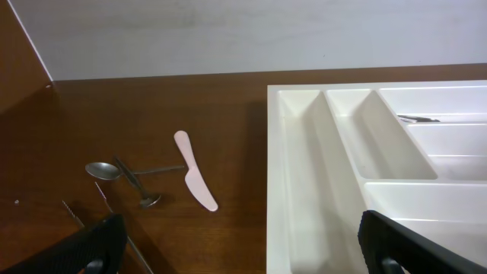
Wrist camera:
The gripper's remaining advance to be level with the utensil @ (149,200) is 16.6 centimeters.
The Euclidean distance from the gripper fingertips to the handle @ (181,138) is 32.5 centimeters.
In camera coordinates, the pale plastic knife has a depth of 32.2 centimeters.
With respect to the fingers, the utensil @ (149,200) is located on the left.
The lateral offset of the pale plastic knife from the gripper fingertips is 6.5 centimeters left.
